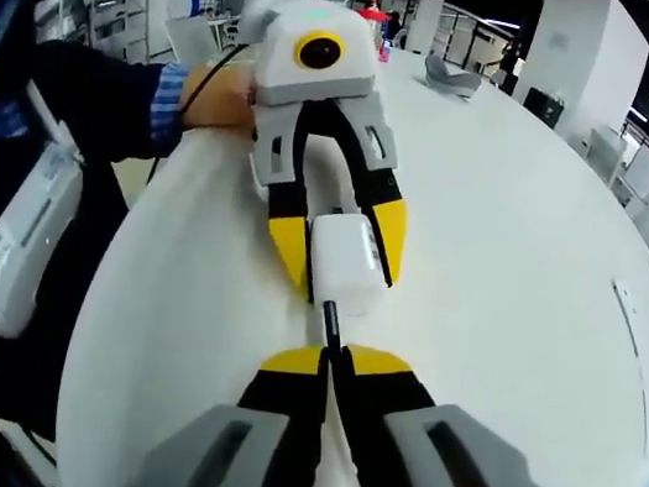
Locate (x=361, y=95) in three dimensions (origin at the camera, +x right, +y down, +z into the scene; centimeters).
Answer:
(2.4, -9.9, 15.4)

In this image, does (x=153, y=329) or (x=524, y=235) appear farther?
(x=524, y=235)

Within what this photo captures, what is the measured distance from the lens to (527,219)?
0.247 meters

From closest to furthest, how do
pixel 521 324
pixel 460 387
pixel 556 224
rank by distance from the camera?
pixel 460 387 → pixel 521 324 → pixel 556 224

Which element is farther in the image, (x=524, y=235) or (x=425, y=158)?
(x=425, y=158)

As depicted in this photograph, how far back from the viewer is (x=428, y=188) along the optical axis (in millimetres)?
249

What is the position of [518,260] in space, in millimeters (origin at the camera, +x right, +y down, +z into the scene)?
(185, 18, 200)

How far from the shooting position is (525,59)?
1.854m

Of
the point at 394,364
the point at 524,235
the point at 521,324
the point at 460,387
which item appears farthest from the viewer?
the point at 524,235

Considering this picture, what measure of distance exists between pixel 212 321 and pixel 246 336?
0.89 inches

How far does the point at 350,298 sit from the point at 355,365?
1.91 inches

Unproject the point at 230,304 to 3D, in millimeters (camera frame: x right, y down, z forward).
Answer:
(-56, 37, 145)

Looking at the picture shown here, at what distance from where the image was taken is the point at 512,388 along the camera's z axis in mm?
122

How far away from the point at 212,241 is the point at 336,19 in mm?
164

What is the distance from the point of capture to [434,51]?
4969mm

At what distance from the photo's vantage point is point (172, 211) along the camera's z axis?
18.5 centimetres

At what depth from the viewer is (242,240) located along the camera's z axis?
177 mm

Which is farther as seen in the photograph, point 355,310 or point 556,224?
point 556,224

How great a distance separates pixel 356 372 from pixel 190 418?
9.2 cm

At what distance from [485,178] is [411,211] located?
16.1cm

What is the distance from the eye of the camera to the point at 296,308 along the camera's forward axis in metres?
0.150

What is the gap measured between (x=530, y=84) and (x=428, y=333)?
3454mm

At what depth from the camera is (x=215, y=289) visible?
5.90 inches
